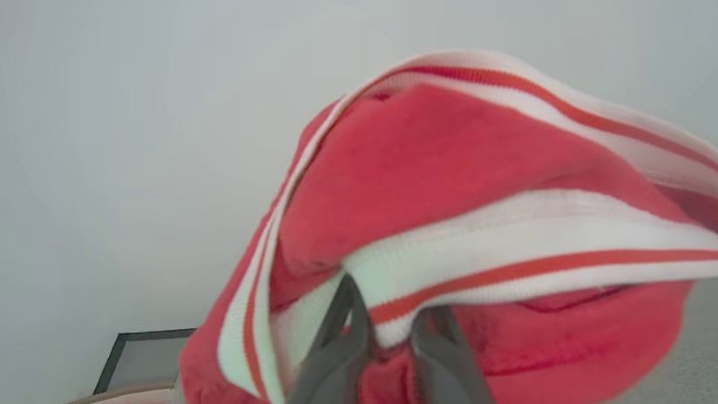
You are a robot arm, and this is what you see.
> How far is the spot at (205, 52) from where the picture was taken (m)?
The spot at (205, 52) sits 0.418 m from the camera.
> How far away does the spot at (485, 29) sit from the point where this was shot (m)?
By my estimate, the spot at (485, 29) is 0.398 m from the camera.
> How far into the scene is the spot at (597, 86), counting from the camera (m)?
The spot at (597, 86) appears at a camera distance of 0.442 m.
> Tell me the distance from the viewpoint to the spot at (185, 92). In m, please.
The spot at (185, 92) appears at a camera distance of 0.449 m.
> How far from the camera would you say the spot at (697, 62) is (m)?
The spot at (697, 62) has a depth from the camera of 0.418 m.
